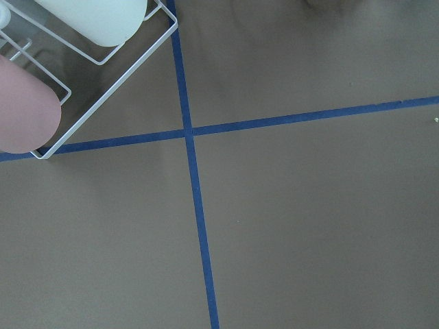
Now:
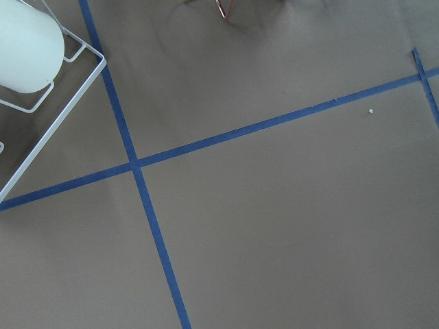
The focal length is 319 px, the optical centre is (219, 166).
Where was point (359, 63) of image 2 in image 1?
[435, 67]
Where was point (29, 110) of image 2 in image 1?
[99, 62]
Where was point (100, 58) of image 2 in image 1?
[172, 21]
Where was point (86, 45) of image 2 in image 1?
[162, 6]
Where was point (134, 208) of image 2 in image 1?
[180, 173]
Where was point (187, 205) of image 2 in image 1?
[231, 180]
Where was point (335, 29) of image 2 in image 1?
[418, 26]
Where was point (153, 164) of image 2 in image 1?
[206, 134]
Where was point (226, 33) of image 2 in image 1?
[302, 13]
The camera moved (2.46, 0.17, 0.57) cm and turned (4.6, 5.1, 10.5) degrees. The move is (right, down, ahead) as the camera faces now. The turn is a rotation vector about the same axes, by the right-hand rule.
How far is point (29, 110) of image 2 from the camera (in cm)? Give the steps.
In image 1: (99, 62)
Lens distortion: small
Corrected for the turn = (99, 62) rotated by (-4.6, -5.1, -10.5) degrees = (53, 112)
Parallax in x = 53 - 29 = 24 px
Pixels from centre = 53 - 219 = -166 px
Depth = (focal length × move right - pixels from centre × move ahead) / parallax = (319 × 2.46 - (-166) × 0.57) / 24 = (784.74 - (-94.62)) / 24 = 879.36 / 24 = 36.6 cm
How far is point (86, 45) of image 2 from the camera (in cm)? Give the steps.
In image 1: (162, 6)
Lens distortion: small
Corrected for the turn = (162, 6) rotated by (-4.6, -5.1, -10.5) degrees = (109, 49)
Parallax in x = 109 - 86 = 23 px
Pixels from centre = 109 - 219 = -110 px
Depth = (focal length × move right - pixels from centre × move ahead) / parallax = (319 × 2.46 - (-110) × 0.57) / 23 = (784.74 - (-62.7)) / 23 = 847.44 / 23 = 36.8 cm
